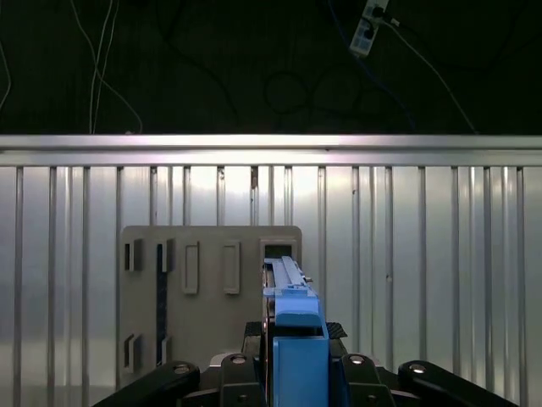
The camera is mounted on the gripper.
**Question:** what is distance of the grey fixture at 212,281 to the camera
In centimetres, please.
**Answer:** About 38.3 centimetres

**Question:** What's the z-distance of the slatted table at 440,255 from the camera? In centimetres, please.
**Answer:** About 39.7 centimetres

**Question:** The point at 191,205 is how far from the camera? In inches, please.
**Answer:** About 15.6 inches

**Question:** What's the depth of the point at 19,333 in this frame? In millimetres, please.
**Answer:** About 390 millimetres

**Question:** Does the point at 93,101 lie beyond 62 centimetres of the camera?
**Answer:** Yep

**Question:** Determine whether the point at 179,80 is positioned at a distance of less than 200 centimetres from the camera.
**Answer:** Yep

